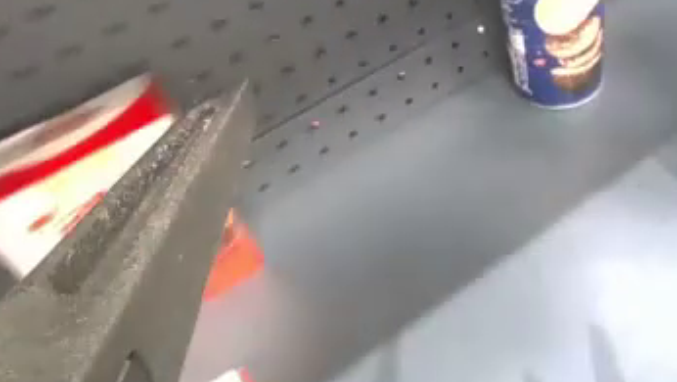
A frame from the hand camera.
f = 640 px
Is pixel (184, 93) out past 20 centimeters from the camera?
yes

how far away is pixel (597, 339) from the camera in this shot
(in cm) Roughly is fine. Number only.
33

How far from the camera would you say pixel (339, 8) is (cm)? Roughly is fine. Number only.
42

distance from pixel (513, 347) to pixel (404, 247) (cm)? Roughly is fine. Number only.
10

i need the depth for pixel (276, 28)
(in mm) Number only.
407

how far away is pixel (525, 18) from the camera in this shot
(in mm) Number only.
412

